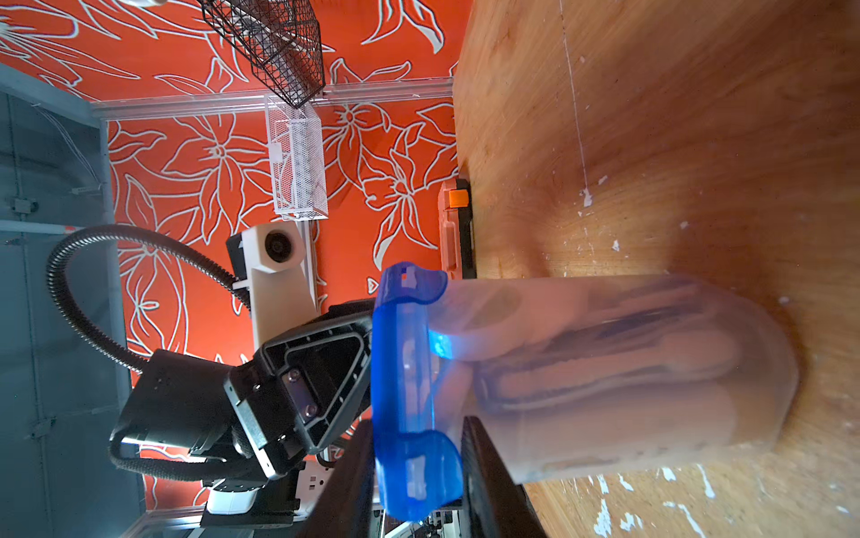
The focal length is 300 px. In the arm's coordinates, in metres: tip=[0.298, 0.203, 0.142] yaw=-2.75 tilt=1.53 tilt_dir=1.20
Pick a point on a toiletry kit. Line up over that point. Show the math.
Toiletry kit: pixel (605, 368)
Spot straight below the gripper: (444, 433)
Offset right in the image ~ -0.015 m (measured in the arm's xy plane; from this camera angle, the point appears right of the landing spot)
Offset up in the image ~ -0.007 m (measured in the arm's xy plane; from this camera angle, the point appears above the landing spot)
Image right, in the arm's axes = (cos(yaw), sin(yaw)) = (cos(-2.75), sin(-2.75)) = (-0.924, -0.382)
Image up, in the arm's axes = (-sin(yaw), cos(yaw)) = (0.382, -0.924)
Move = offset right * image right + offset up * image up = -0.015 * (-0.924, -0.382) + (-0.007) * (0.382, -0.924) = (0.011, 0.012) m
Goal = tip + move = (0.298, 0.203) + (0.011, 0.012) = (0.309, 0.215) m
Length of the move = sqrt(0.011**2 + 0.012**2) = 0.016 m
Lined up before moving (within 0.02 m)? 0.016 < 0.02, so yes
